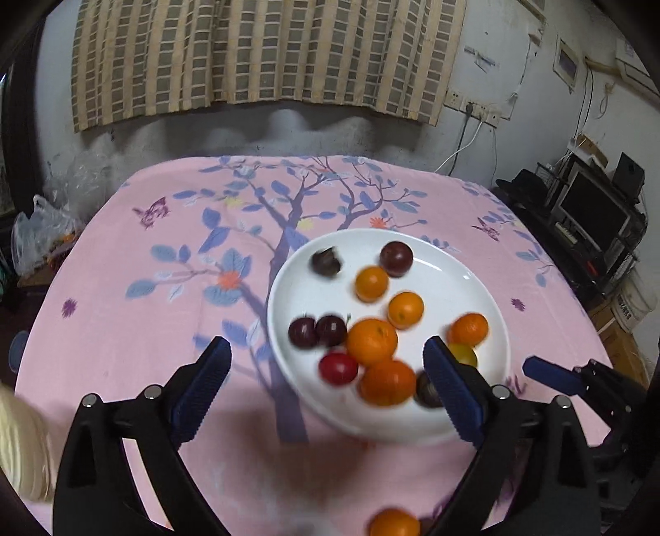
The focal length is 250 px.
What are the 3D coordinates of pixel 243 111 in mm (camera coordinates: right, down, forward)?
(-291, -557, 726)

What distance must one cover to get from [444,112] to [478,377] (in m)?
1.097

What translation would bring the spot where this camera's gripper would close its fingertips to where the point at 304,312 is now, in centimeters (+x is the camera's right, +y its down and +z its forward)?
(-2.1, 0.4, 11.0)

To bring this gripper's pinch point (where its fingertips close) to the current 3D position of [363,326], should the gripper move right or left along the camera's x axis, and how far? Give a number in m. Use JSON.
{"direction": "right", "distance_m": 0.030}

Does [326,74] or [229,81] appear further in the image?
[326,74]

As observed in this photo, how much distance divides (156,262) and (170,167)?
10.69 inches

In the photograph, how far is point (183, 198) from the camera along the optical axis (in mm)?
343

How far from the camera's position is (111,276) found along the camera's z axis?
22.2cm

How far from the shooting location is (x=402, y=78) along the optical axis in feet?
1.949

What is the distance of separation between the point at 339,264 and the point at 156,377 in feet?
0.698

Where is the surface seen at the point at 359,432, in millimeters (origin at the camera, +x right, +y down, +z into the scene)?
(22, 109, 146)

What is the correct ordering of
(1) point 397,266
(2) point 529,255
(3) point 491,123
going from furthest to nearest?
(3) point 491,123 → (2) point 529,255 → (1) point 397,266

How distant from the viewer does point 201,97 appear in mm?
511

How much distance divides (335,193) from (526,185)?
3.417 ft

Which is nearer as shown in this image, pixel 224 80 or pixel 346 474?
pixel 346 474

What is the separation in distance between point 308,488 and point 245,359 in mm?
122

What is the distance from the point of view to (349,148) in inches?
35.41

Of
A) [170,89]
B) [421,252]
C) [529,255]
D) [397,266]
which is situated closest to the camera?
[397,266]

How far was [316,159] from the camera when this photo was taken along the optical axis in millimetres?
487

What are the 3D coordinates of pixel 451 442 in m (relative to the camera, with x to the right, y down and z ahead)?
(0.110, 0.151, 0.166)

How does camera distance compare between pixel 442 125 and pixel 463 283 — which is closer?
pixel 463 283

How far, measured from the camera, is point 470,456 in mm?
155

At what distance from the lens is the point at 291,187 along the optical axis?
401mm

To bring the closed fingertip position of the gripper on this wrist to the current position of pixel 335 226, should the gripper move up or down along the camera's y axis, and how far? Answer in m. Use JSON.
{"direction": "up", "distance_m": 0.096}

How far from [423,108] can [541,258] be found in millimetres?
632

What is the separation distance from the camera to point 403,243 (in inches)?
11.28

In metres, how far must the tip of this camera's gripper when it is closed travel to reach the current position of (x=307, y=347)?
0.080
